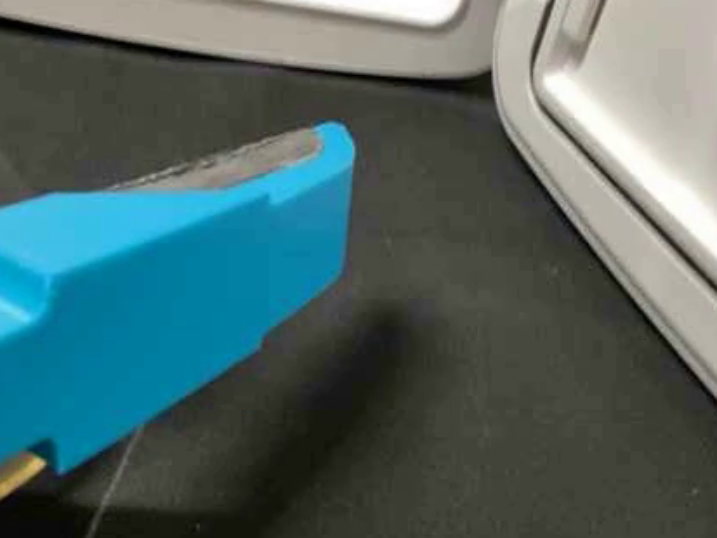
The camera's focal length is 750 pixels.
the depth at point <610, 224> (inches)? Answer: Approximately 8.9 in.
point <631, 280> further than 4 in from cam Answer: yes
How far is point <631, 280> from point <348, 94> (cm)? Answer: Around 12.7 cm.
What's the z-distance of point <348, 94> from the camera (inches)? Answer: It's roughly 11.3 in from the lens.
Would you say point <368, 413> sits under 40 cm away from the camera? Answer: yes
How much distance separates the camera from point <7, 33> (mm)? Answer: Its depth is about 293 mm.
